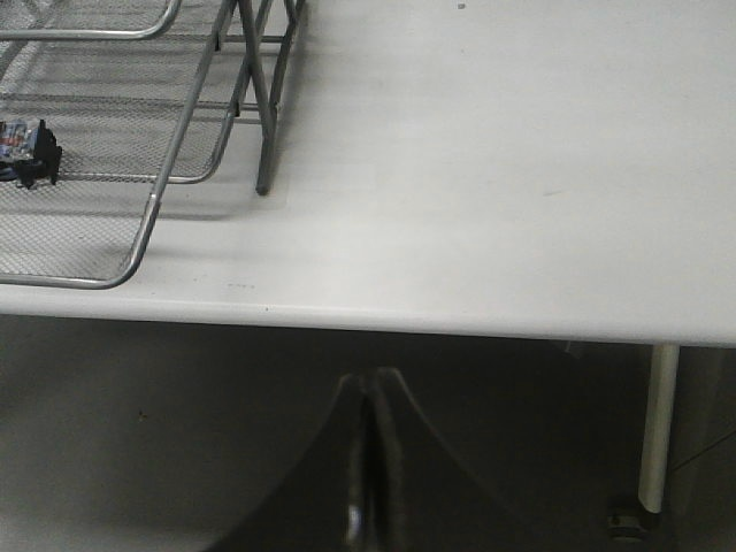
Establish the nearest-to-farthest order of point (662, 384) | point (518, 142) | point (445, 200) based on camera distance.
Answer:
1. point (445, 200)
2. point (518, 142)
3. point (662, 384)

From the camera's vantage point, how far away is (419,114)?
52.9 centimetres

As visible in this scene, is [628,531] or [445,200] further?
[628,531]

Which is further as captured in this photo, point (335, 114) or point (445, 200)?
point (335, 114)

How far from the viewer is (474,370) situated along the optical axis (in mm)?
1133

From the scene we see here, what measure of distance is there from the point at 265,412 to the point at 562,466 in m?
0.577

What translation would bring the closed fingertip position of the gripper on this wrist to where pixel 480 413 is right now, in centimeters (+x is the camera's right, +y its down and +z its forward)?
(22.0, 25.8, 97.8)

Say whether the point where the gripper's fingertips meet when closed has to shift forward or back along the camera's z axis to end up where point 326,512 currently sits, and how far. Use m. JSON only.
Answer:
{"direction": "back", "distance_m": 0.049}

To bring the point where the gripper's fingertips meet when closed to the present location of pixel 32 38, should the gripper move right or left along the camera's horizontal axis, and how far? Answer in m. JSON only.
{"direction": "left", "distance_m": 0.208}

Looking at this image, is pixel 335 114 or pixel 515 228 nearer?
pixel 515 228

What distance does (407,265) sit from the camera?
438 millimetres

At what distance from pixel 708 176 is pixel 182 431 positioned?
3.334ft

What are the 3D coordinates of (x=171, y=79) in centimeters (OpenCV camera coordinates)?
(-18.9, -17.9, 56.0)

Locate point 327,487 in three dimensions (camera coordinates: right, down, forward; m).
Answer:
(-0.005, 0.029, 0.074)

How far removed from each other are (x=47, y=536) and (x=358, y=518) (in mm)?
1229

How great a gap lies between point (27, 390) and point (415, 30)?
1.102 meters

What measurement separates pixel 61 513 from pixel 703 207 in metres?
1.155

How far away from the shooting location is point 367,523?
0.254 ft

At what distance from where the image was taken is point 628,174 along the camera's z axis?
0.479 metres

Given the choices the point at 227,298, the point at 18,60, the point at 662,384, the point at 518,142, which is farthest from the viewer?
the point at 662,384

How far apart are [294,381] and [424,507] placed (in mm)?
1124

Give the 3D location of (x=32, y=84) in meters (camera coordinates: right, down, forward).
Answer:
(-0.326, -0.175, 0.561)

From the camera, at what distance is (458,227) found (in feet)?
1.496

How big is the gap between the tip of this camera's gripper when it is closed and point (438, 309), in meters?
0.303

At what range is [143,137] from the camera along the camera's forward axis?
520 millimetres

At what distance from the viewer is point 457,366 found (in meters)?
1.112

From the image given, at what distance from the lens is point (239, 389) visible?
1177mm
